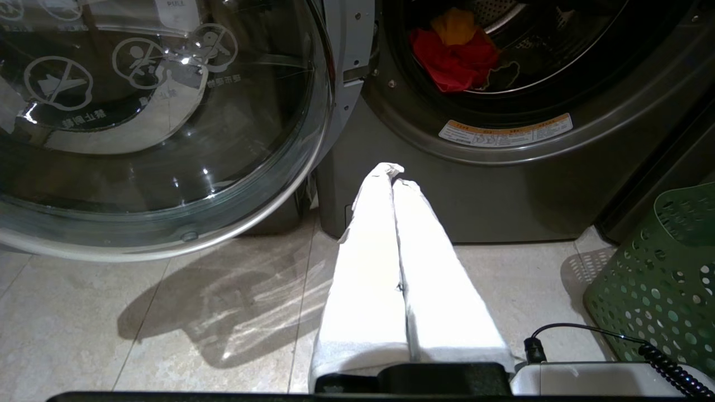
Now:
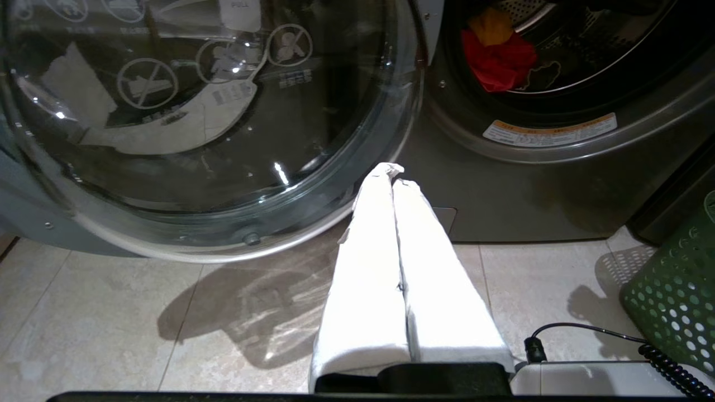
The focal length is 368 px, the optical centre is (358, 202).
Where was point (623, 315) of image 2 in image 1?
[586, 316]
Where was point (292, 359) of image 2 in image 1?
[249, 358]
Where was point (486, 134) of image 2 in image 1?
[441, 134]
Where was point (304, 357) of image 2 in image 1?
[261, 357]
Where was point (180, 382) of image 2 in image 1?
[136, 381]
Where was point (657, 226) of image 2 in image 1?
[623, 227]
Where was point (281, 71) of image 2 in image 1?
[210, 71]
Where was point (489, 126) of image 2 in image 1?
[443, 126]
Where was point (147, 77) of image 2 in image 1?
[58, 75]
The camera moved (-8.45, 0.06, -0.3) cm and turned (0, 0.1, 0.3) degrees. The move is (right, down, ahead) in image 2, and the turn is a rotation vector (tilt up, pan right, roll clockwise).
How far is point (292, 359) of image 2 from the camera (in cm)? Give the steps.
Same point in image 1: (249, 358)
Lens distortion: small
Without the rotation = (249, 358) rotated by (0, -0.1, -0.3) degrees = (249, 359)
Disparity in x = 249 - 292 = -43 px
Pixels from centre = 249 - 358 = -109 px
Depth = (focal length * move right - pixels from centre * move ahead) / disparity = (368 * (-8.45) - (-109) * (-0.3)) / (-43) = (-3109.6 - 32.7) / (-43) = -3142.3 / (-43) = 73.1 cm
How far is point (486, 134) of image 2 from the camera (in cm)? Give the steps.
Same point in image 1: (441, 134)
Lens distortion: small
Without the rotation = (441, 134) rotated by (0, -0.1, -0.3) degrees = (440, 134)
Disparity in x = 440 - 486 = -46 px
Pixels from centre = 440 - 358 = 82 px
Depth = (focal length * move right - pixels from centre * move ahead) / disparity = (368 * (-8.45) - 82 * (-0.3)) / (-46) = (-3109.6 - (-24.6)) / (-46) = -3085 / (-46) = 67.1 cm
